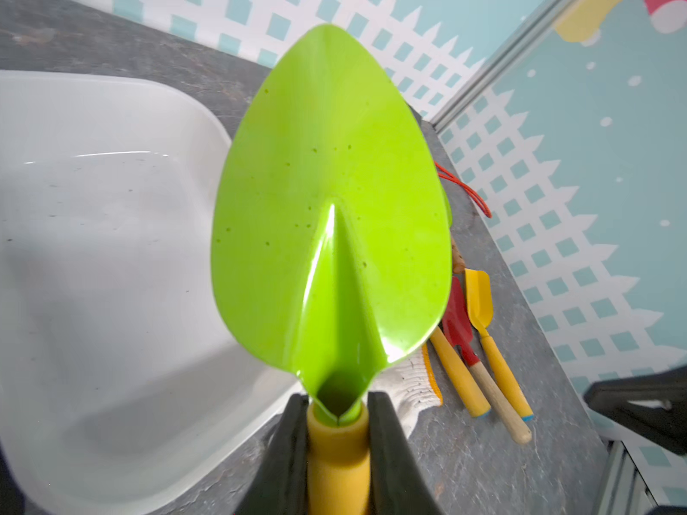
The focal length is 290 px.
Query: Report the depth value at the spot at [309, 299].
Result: Around 7.3cm.
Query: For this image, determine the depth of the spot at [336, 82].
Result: Around 7.8cm.
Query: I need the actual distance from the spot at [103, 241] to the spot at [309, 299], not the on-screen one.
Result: Around 22.1cm.
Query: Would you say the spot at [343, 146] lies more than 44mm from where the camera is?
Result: Yes.
